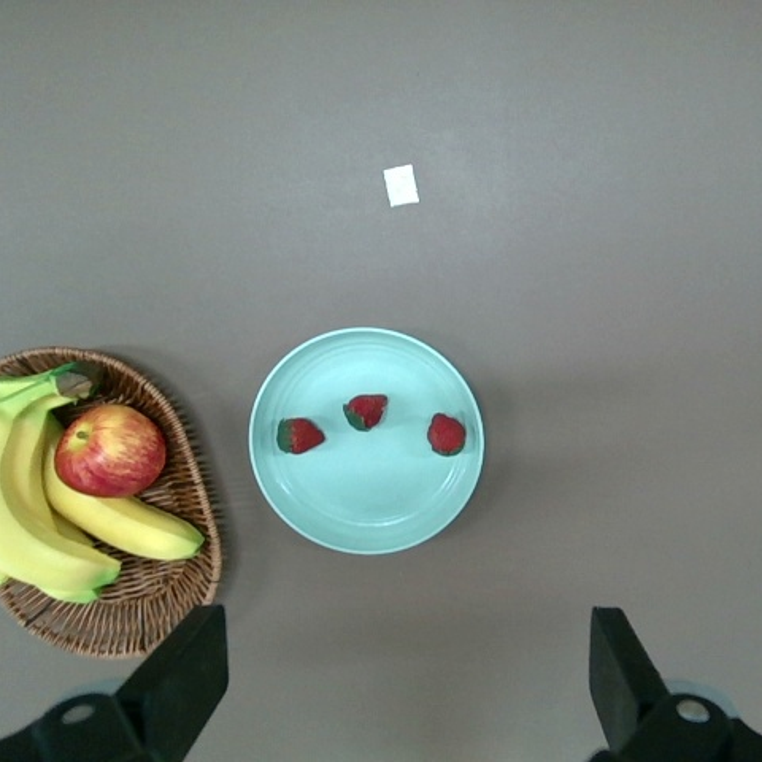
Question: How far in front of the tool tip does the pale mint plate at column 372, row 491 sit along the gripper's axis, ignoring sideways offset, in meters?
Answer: 0.378m

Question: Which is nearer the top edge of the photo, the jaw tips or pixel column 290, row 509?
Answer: pixel column 290, row 509

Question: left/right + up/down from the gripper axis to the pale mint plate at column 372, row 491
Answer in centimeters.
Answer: left: 5.9cm and down: 6.3cm

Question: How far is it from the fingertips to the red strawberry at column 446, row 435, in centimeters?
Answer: 34.3cm

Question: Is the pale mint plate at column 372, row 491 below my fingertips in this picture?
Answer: no

